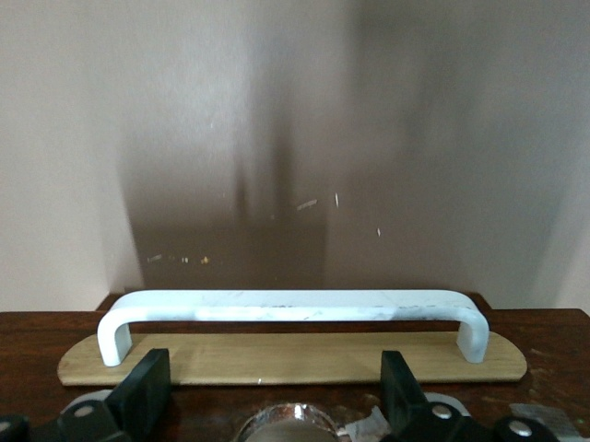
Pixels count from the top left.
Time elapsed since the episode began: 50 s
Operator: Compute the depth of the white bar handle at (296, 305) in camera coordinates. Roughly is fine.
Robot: 180 mm or so.
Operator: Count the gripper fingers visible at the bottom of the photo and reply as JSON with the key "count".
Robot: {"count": 2}
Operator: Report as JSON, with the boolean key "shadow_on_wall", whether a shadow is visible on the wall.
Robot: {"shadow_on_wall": true}
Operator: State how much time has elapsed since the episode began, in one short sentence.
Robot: 50 seconds have elapsed since the episode began.
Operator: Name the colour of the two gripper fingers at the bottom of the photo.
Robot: Black
